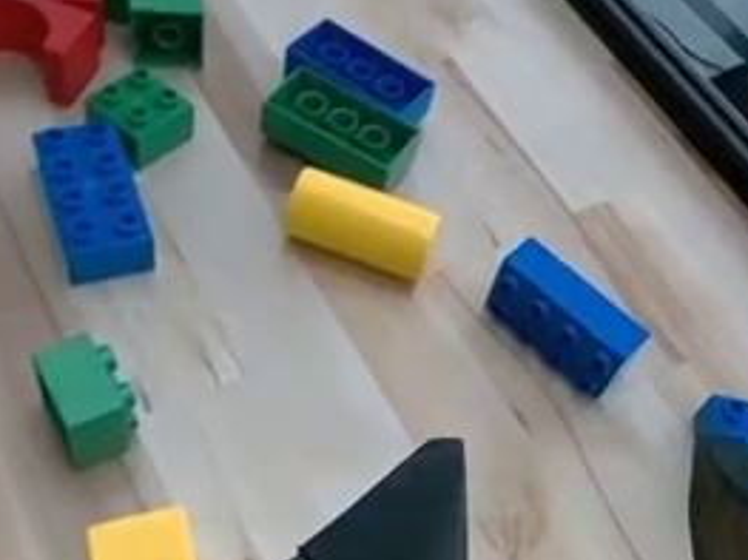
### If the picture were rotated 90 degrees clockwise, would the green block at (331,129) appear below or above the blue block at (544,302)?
Above.

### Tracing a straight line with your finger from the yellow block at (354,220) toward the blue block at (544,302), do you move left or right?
Right.

